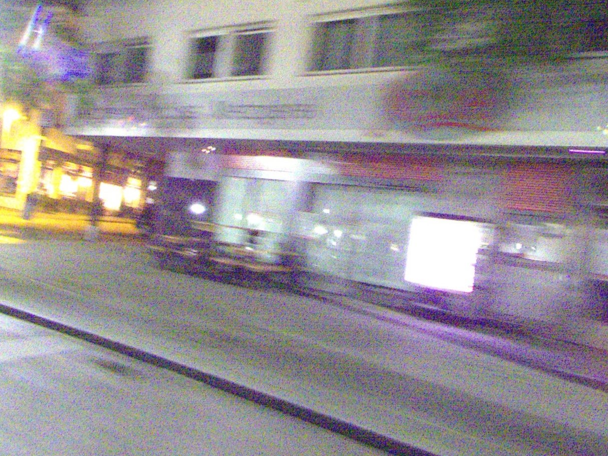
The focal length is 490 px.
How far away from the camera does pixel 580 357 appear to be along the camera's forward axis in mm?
7322

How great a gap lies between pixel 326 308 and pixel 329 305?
35cm

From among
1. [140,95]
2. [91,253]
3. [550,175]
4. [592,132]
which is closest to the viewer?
[592,132]

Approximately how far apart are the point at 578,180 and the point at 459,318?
3209 mm

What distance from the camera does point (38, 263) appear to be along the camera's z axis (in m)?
9.70

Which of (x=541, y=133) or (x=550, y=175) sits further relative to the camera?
(x=550, y=175)

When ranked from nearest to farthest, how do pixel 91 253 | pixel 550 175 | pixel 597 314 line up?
pixel 597 314 < pixel 550 175 < pixel 91 253

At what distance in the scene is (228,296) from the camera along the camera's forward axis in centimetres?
871

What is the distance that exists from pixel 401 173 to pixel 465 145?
1.95m

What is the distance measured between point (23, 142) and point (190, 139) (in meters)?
28.4

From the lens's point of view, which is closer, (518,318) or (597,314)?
(597,314)

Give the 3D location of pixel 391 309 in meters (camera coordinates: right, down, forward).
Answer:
(1.74, 1.56, 9.77)

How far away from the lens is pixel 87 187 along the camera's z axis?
133 ft

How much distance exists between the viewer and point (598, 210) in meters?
8.40

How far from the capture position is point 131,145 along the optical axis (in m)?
15.8

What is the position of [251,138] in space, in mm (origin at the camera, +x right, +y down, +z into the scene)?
(-1215, -2022, 11680)

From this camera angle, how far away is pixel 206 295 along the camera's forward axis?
8.42m

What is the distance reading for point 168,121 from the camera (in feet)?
43.7

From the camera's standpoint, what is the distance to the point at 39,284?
24.8 ft

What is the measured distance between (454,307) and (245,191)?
255 inches

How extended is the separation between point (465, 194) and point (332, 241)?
3.44 meters

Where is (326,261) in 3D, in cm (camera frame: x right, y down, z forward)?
(54, 76, 1155)
